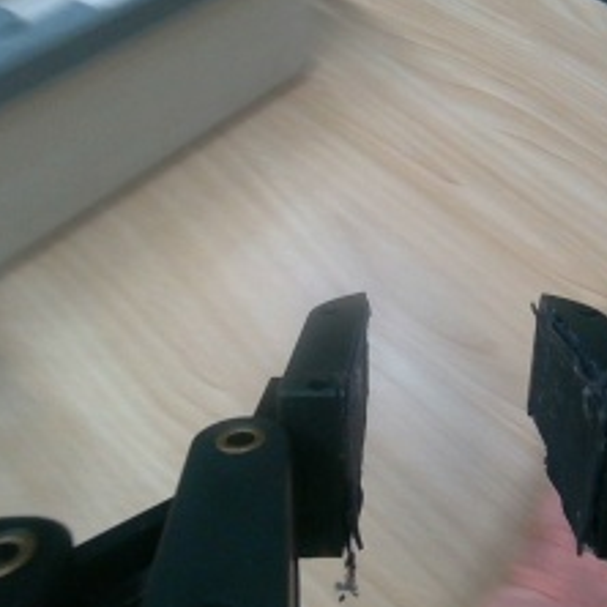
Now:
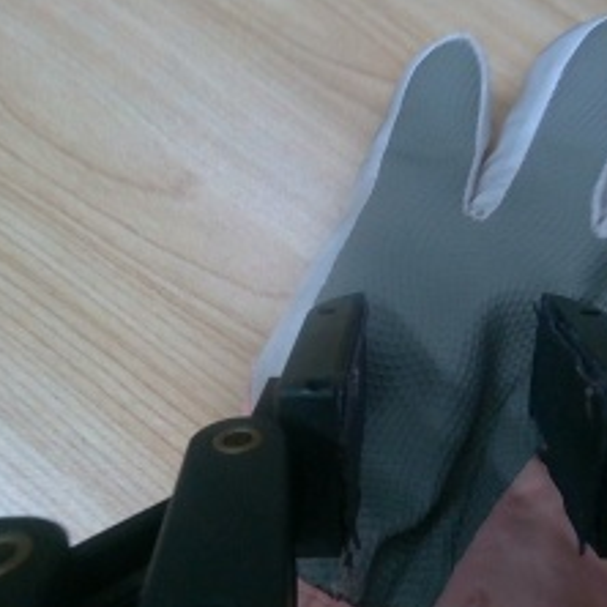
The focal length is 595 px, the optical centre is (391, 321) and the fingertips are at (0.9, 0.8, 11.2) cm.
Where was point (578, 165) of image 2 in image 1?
out of view
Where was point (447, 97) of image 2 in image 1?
out of view
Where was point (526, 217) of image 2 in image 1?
out of view
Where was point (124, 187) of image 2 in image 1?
[453, 344]
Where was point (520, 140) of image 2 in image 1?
out of view
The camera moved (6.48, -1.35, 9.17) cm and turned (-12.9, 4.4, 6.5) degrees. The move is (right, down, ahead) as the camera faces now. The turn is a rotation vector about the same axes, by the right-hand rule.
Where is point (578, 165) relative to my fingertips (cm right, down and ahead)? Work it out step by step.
In image 1: out of view, so can't triangulate
Depth ~ 11.8 cm
Right of the camera = (x - centre x) * depth / focal length = (578 - 391) * 11.8 / 595 = 3.7 cm
Down from the camera = (y - centre y) * depth / focal length = (165 - 321) * 11.8 / 595 = -3.1 cm
Offset = (right, down, depth) - fingertips = (3.7, -3.1, 11.8) - (0.9, 0.8, 11.2) = (2.8, -3.9, 0.6) cm
Between the fingers? no
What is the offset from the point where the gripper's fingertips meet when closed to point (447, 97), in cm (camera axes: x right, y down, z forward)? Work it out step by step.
In image 1: out of view, so can't triangulate
Depth ~ 11.9 cm
Right of the camera = (x - centre x) * depth / focal length = (447 - 391) * 11.9 / 595 = 1.1 cm
Down from the camera = (y - centre y) * depth / focal length = (97 - 321) * 11.9 / 595 = -4.5 cm
Offset = (right, down, depth) - fingertips = (1.1, -4.5, 11.9) - (0.9, 0.8, 11.2) = (0.2, -5.3, 0.7) cm
Between the fingers? no
